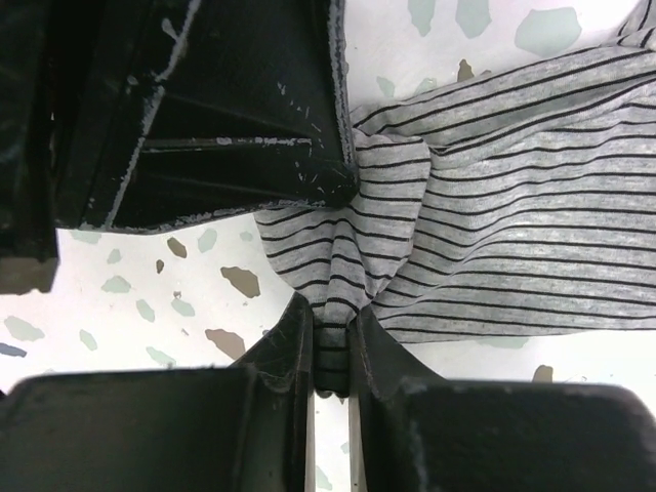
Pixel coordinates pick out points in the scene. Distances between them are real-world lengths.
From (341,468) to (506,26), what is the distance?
19.6 centimetres

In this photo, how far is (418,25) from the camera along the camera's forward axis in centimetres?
14.1

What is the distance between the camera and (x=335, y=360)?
0.401 ft

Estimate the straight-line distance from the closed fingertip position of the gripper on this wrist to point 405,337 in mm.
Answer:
34

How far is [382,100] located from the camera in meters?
0.149

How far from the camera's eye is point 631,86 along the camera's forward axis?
0.118m

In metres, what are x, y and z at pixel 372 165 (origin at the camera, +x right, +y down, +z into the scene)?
(0.011, -0.027, 0.127)

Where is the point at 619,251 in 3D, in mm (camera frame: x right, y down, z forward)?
(96, 0, 136)

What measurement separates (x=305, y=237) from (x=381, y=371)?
0.237ft

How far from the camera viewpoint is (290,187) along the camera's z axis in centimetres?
11.4

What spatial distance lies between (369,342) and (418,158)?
0.061 m

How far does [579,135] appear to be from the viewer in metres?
0.122

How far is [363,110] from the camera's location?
14.6 cm

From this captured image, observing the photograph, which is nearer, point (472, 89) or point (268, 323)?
point (472, 89)

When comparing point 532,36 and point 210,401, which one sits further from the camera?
point 532,36

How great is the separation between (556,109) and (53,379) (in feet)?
0.466

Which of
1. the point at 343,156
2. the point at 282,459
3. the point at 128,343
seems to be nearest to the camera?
the point at 282,459

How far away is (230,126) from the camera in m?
0.084

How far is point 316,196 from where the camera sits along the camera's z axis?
0.404ft

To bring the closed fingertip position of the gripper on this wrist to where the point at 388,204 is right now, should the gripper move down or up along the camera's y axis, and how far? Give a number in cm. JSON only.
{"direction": "up", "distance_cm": 3.3}

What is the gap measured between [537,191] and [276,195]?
87 millimetres

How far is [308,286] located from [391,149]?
0.053 m

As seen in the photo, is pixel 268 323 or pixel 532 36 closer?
pixel 532 36

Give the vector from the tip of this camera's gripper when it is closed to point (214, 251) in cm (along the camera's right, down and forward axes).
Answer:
(-5.0, -1.8, 2.2)

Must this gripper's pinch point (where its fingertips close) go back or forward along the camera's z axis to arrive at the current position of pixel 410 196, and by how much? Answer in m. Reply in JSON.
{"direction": "back", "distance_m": 0.022}

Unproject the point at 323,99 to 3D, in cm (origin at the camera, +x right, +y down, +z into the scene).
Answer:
(-0.3, -3.6, 9.4)

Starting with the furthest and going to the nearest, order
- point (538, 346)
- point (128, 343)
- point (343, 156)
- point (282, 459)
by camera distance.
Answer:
point (128, 343) > point (538, 346) > point (343, 156) > point (282, 459)
